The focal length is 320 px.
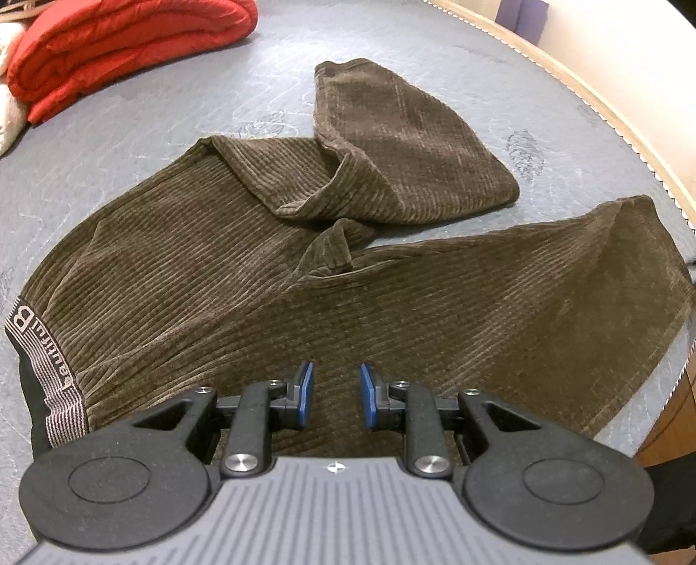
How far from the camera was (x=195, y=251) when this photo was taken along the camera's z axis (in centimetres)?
26.8

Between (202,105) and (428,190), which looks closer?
(428,190)

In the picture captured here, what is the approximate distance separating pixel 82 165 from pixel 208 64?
31.9 cm

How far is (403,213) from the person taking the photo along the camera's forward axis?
279 millimetres

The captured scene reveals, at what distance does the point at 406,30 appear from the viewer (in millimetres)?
650

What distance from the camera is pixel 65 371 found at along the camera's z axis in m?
0.196

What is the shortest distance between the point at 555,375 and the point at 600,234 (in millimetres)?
219

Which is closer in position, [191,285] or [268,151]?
[191,285]

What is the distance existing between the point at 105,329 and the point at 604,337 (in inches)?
18.43

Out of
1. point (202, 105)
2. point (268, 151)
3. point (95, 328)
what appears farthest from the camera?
point (202, 105)

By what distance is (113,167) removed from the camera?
0.324 m

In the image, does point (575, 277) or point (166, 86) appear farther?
point (166, 86)

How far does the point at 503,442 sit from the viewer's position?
0.064 m

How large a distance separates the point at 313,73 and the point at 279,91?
0.088m

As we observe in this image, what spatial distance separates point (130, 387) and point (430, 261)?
261 millimetres

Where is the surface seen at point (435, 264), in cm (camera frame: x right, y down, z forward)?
(8.1, -2.2, 26.9)

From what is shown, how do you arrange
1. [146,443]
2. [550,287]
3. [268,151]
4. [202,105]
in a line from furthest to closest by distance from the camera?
[202,105] > [268,151] > [550,287] > [146,443]

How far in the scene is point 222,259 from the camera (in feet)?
0.872

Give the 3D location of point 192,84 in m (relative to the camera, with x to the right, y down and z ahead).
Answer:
(-0.252, -0.355, 0.432)

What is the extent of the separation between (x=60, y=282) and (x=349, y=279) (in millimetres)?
277

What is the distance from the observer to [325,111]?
354 millimetres

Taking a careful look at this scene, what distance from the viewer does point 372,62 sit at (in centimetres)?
41.5

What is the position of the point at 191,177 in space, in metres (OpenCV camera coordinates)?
(-0.160, -0.123, 0.311)
